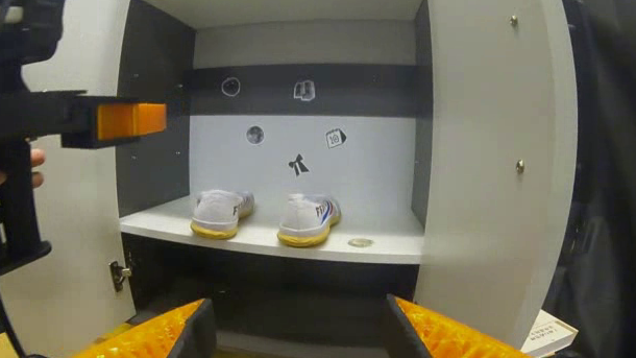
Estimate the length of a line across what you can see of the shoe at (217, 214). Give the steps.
True size ≈ 7.4 cm
Opposite edges: (193, 212), (246, 217)
Size in the image = √((246 − 193)² + (217 − 212)²) = 53 px
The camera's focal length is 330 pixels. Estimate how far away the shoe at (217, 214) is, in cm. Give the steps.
Depth = focal length × true size ÷ size in the image = 330 × 7.4 ÷ 53 = 46.1 cm
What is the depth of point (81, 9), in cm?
34.6
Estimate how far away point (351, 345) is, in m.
0.43
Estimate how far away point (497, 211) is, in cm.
19.1
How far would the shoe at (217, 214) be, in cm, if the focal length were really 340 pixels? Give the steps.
Depth = focal length × true size ÷ size in the image = 340 × 7.4 ÷ 53 = 47.5 cm
